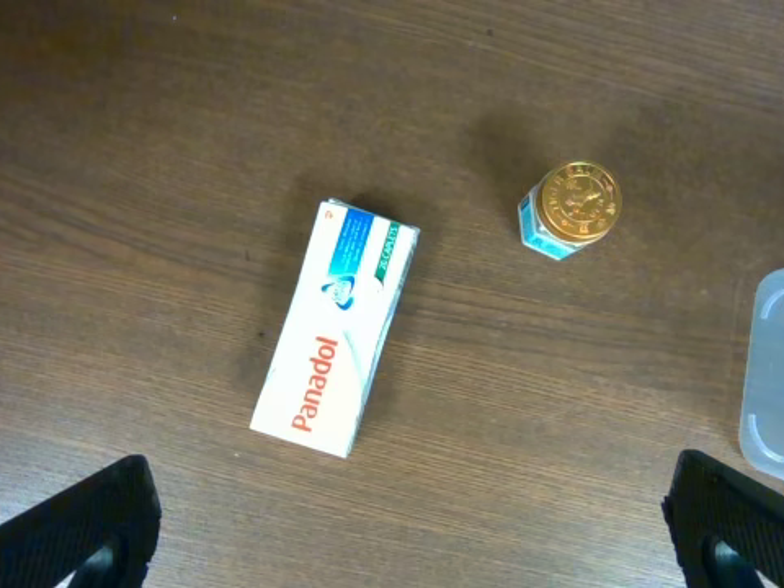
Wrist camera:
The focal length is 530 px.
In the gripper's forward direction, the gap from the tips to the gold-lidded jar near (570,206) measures 18 centimeters.
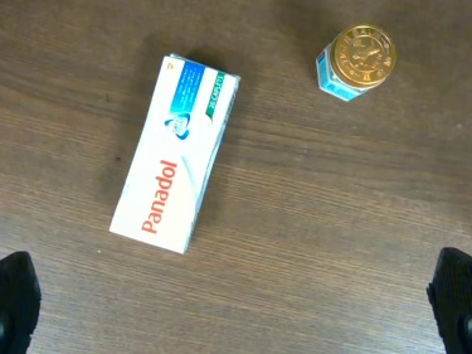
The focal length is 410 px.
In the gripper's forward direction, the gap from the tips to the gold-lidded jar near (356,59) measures 18 centimeters.
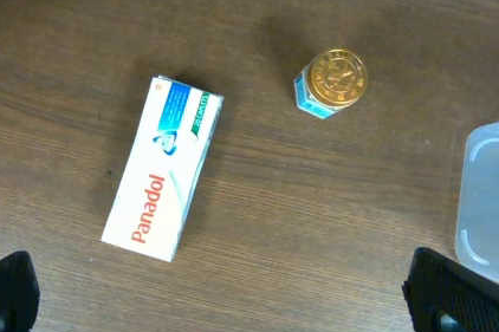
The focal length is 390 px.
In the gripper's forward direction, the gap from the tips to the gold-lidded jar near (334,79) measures 18 centimeters.
